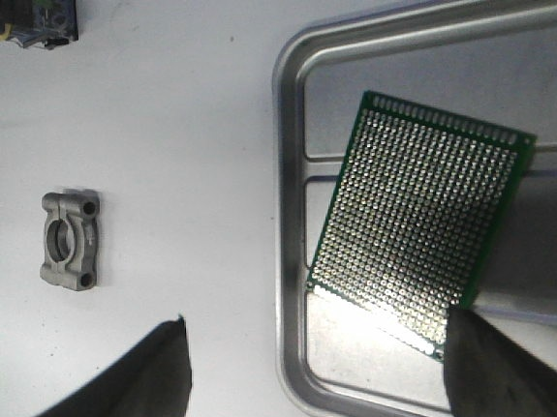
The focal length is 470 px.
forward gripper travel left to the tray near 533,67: 5.4 cm
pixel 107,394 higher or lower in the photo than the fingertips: lower
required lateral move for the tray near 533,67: right
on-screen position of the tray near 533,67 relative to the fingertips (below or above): above
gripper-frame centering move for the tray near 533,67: right by 6.7 cm and up by 6.4 cm
